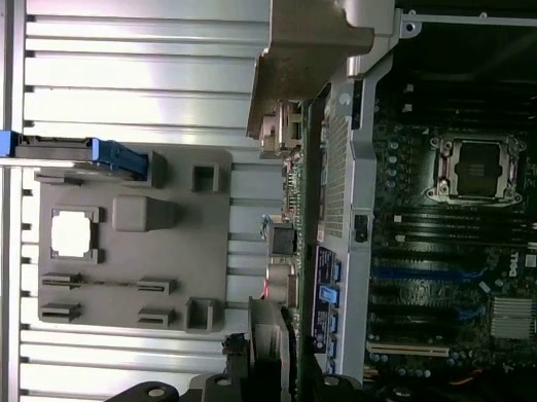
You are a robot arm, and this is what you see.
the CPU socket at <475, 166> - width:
0.086 meters.
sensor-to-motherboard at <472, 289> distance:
0.436 meters.
